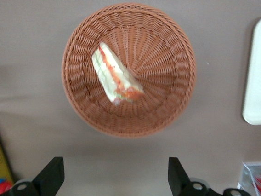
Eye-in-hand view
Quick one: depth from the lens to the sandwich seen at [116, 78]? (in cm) Approximately 33.8 cm
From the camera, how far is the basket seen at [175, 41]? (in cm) Approximately 38.1 cm
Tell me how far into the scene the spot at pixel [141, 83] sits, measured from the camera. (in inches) Approximately 17.1 in
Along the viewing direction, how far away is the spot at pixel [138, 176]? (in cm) Approximately 53.0 cm
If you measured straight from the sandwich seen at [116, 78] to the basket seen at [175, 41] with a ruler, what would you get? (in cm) Approximately 15.5 cm
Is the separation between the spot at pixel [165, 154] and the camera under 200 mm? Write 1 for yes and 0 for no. 0
